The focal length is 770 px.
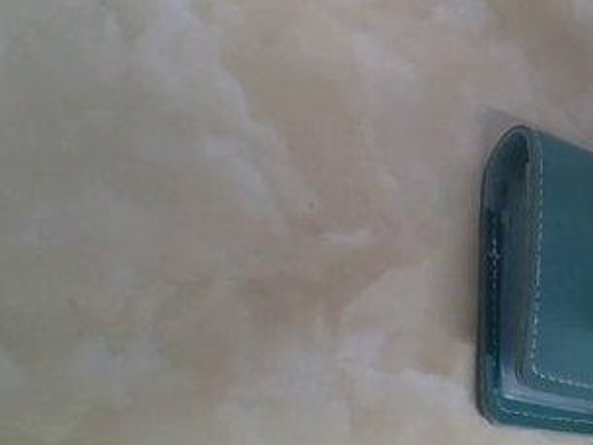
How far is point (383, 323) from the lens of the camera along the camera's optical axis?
18.7 cm

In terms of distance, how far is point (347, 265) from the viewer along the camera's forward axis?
0.19 meters

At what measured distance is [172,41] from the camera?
0.591 feet

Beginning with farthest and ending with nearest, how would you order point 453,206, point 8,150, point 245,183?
point 453,206, point 245,183, point 8,150

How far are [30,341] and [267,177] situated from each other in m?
0.06

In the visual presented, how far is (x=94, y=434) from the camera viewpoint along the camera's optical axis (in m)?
0.15

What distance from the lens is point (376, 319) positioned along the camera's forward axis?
0.19 meters

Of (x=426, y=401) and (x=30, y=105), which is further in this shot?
(x=426, y=401)

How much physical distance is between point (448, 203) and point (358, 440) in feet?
0.22

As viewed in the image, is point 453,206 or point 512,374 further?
point 453,206

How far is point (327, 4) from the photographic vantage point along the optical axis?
203mm

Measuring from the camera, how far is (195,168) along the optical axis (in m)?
0.17

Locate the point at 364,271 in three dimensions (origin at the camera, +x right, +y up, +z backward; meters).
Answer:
(0.017, -0.012, -0.188)

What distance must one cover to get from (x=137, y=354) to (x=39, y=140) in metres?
0.05

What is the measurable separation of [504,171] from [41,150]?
0.378ft

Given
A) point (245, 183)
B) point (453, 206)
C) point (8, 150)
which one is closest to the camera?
point (8, 150)

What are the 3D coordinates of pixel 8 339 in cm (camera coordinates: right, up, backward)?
(-5.4, -2.2, -14.9)

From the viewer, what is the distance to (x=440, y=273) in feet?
0.65

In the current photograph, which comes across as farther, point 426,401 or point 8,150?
point 426,401

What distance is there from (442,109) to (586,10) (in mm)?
82

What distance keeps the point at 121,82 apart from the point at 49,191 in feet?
0.10

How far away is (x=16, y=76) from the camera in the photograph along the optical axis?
0.16 metres

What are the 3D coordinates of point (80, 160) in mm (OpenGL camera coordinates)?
(-45, 13, -164)
